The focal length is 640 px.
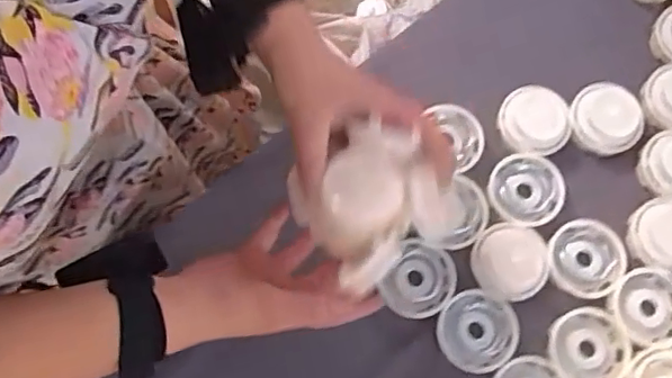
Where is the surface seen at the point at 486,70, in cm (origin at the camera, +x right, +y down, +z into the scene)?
(17.9, -14.1, 75.8)

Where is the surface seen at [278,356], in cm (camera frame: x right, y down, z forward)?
(-4.8, 14.0, 54.0)

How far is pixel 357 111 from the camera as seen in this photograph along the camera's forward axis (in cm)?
38.8

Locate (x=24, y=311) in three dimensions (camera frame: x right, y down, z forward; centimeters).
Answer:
(-17.1, 6.7, 35.0)

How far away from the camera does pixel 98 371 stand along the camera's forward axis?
36.3cm

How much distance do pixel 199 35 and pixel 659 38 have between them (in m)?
0.40

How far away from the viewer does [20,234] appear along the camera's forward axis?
305 millimetres

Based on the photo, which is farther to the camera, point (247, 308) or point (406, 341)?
point (406, 341)

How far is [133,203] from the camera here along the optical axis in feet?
1.84

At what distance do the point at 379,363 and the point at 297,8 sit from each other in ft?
0.95

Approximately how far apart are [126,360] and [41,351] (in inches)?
1.89

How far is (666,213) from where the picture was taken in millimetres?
520

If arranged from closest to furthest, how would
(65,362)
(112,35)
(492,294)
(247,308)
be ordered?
(112,35), (65,362), (247,308), (492,294)

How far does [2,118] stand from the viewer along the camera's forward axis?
254 mm

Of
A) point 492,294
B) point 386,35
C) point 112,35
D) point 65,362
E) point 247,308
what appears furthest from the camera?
point 386,35

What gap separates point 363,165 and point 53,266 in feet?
0.85

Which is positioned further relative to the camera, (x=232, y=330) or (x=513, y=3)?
(x=513, y=3)

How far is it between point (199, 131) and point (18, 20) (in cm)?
43.9

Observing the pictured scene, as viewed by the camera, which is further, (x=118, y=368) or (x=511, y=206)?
(x=511, y=206)

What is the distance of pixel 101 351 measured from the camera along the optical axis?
36.8 cm

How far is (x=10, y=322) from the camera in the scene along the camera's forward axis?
1.119 feet

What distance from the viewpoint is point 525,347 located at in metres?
0.52

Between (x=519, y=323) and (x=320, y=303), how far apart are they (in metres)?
0.20
